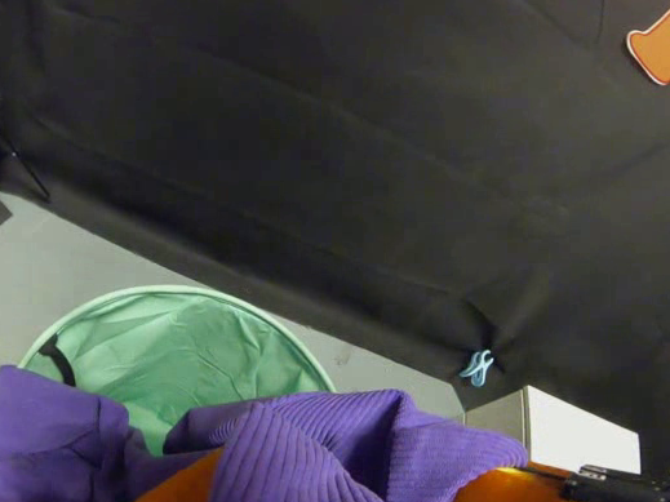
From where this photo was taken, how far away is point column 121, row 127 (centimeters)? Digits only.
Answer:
63.4
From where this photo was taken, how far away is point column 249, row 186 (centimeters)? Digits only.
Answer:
72.7
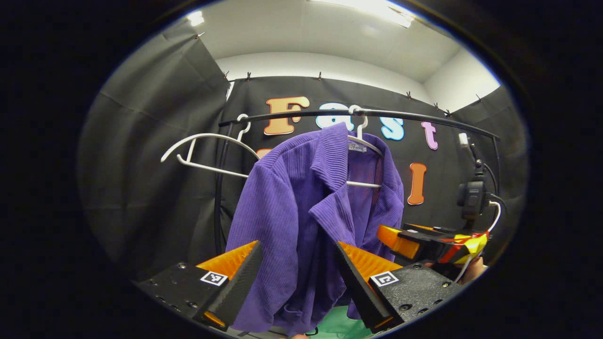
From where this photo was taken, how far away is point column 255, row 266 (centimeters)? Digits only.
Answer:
10.7
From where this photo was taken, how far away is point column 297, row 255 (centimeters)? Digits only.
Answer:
18.5
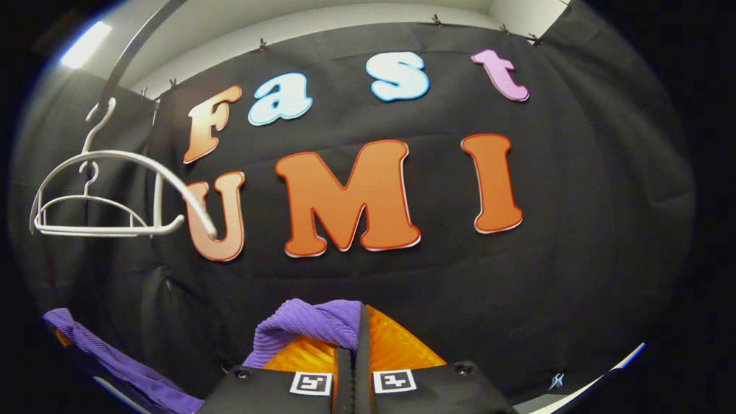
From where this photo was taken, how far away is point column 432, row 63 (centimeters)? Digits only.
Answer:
64.1
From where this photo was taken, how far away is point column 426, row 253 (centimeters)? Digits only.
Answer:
58.6
